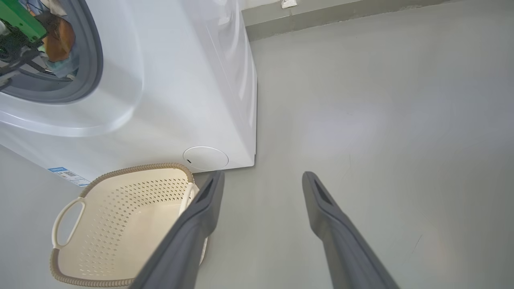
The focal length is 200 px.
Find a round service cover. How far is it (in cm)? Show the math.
Position in the image: (205, 157)
Endpoints: (184, 160), (227, 156)
Size in the image = sqrt((227 - 184)**2 + (160 - 156)**2) = 43 px
Real size ~ 10.6 cm
Distance = focal length * real size / size in the image = 200 * 10.6 / 43 = 49.3 cm
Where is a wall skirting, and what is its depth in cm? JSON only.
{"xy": [321, 16], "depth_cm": 87.1}
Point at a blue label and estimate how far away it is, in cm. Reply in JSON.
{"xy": [66, 174], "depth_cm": 54.5}
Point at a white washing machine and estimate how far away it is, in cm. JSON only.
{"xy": [180, 80], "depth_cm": 30.4}
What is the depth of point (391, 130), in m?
0.497
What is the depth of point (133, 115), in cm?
36.2
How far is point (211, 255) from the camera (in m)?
0.414
